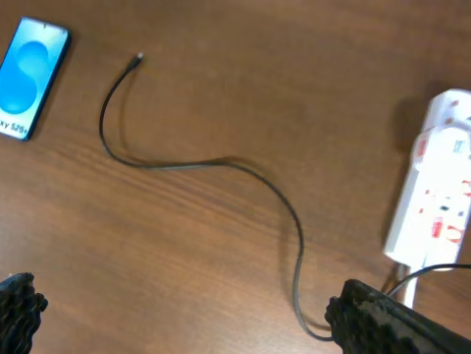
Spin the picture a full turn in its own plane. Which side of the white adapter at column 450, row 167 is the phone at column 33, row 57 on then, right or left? left
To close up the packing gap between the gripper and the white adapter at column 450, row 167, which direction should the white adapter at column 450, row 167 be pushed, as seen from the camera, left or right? left
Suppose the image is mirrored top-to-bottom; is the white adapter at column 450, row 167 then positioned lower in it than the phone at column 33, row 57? no
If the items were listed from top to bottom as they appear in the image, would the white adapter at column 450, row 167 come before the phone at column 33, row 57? no
